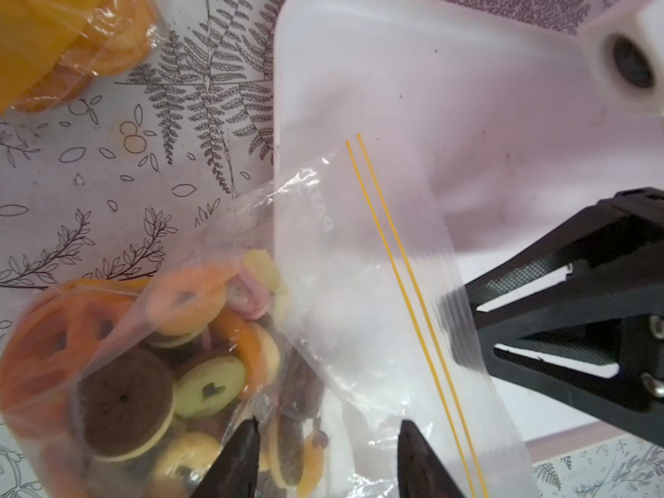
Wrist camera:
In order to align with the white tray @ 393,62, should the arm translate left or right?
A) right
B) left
A
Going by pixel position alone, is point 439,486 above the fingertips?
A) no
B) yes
A
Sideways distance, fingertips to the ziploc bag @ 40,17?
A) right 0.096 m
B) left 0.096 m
B
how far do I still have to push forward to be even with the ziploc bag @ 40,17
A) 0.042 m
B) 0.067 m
B
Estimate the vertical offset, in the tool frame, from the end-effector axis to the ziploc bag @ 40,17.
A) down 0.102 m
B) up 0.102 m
B
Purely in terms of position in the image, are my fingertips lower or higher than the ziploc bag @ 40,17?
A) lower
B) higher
A
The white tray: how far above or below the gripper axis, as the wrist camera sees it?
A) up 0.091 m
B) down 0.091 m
A
